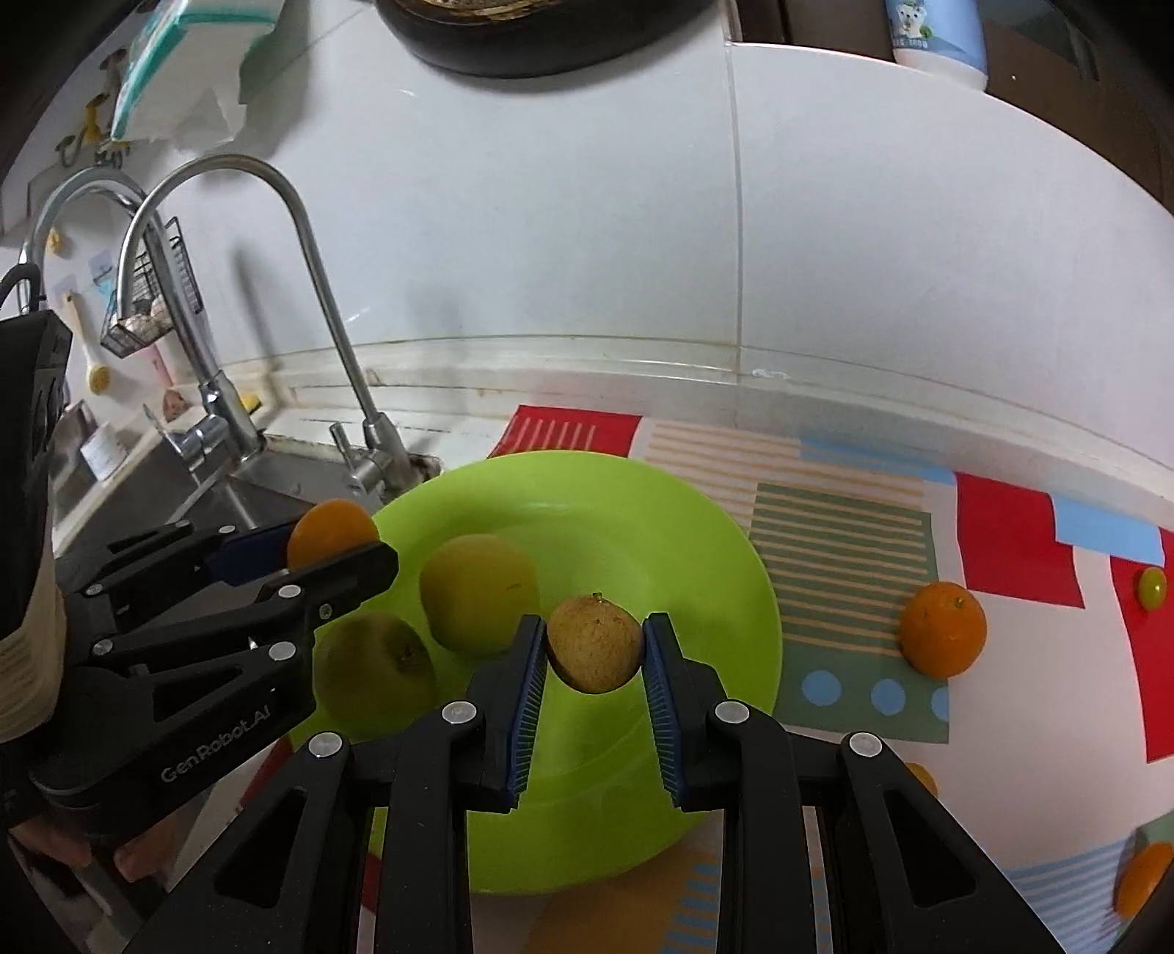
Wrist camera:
- How wide is the yellow fruit @ (478, 581), so I know how far to open the claw, in cm? Answer in JSON.
- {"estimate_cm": 4.6}
- So which is further, the orange @ (943, 621) or the glossy lime-green plate? Answer in JSON.
- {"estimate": "glossy lime-green plate"}
- Depth of the yellow fruit @ (478, 581) from the viewer, in cm? Answer in JSON.
- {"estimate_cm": 16.1}
- Depth of the tap @ (385, 468) from the viewer, in cm? Answer in JSON.
- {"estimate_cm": 28.3}
